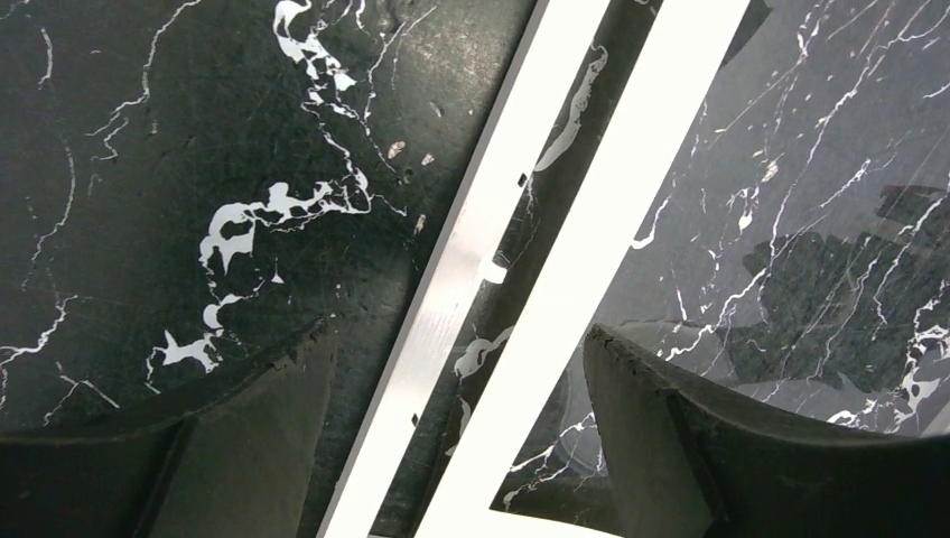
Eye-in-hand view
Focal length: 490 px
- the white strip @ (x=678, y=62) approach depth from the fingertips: 8.9 cm.
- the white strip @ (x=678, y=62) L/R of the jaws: Right.
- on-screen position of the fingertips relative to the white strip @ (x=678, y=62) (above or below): Below.
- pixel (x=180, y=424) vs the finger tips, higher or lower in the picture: Lower.
